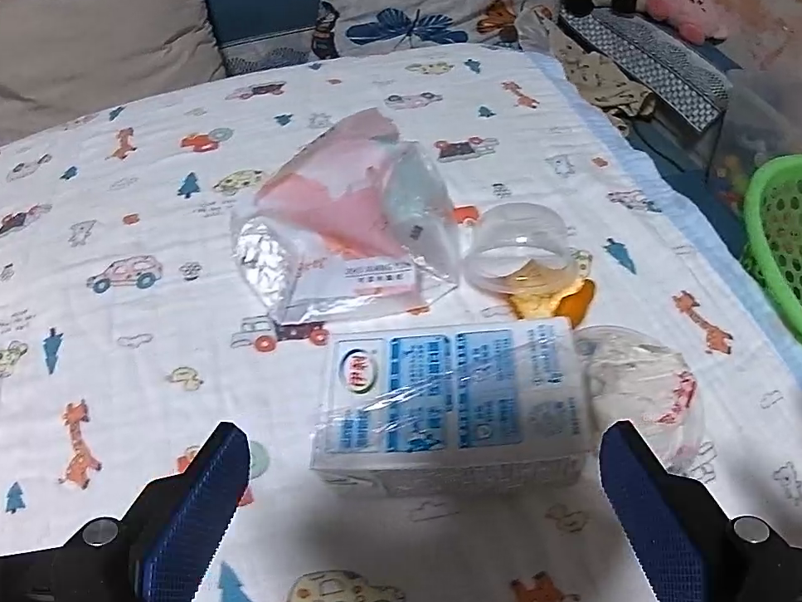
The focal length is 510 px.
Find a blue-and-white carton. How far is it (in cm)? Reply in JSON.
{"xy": [452, 404], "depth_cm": 19.4}
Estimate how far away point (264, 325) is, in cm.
27.5
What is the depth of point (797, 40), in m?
0.79
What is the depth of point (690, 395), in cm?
21.0
